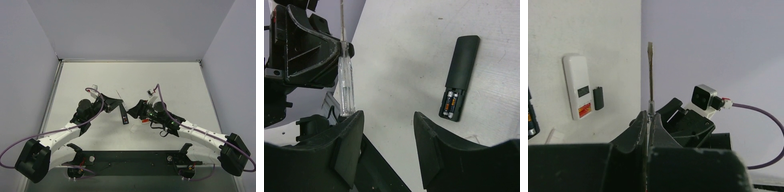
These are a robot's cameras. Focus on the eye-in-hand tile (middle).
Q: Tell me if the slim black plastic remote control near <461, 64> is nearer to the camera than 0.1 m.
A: no
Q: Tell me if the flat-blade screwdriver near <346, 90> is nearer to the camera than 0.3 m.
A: yes
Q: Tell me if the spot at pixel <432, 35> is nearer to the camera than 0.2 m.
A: no
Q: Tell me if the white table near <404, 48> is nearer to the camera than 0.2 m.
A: no
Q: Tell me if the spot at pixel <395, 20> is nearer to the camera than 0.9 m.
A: yes
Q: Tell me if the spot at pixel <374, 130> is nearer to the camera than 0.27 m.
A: no
